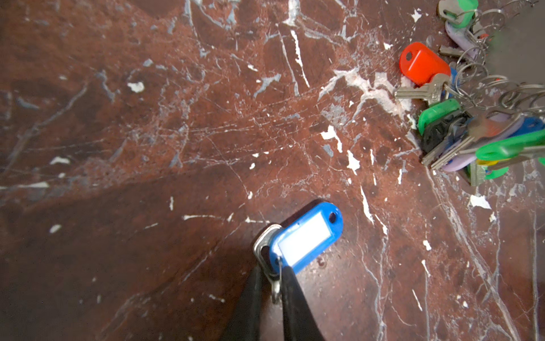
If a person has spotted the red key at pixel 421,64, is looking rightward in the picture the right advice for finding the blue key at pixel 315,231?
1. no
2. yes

1

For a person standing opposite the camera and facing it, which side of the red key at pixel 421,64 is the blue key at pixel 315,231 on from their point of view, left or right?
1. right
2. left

1

